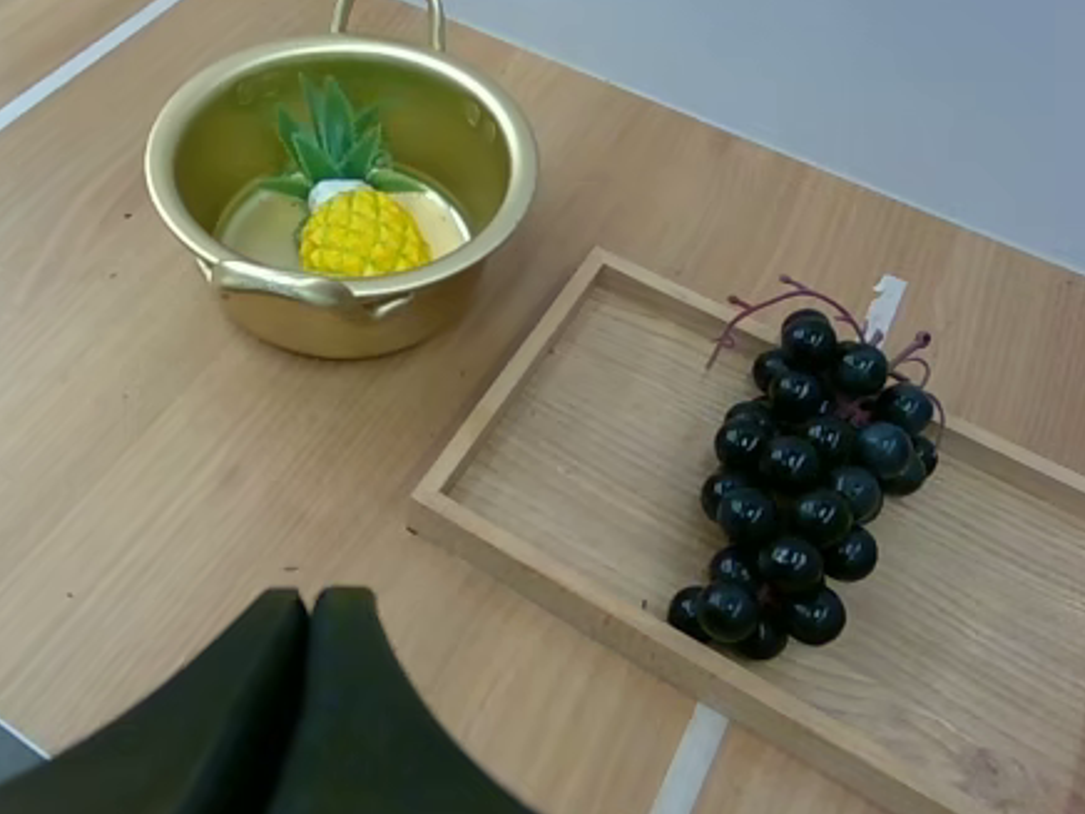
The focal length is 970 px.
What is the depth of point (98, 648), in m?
0.35
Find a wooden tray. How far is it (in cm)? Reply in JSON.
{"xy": [984, 698], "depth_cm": 34.5}
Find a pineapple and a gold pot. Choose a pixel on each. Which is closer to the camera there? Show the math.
Pineapple: at (359, 235), depth: about 40.0 cm
Gold pot: at (454, 130), depth: about 46.6 cm
Comparison: 40.0 < 46.6
Closer to the camera: pineapple
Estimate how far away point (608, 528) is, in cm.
37.8
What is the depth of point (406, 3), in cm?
59.9
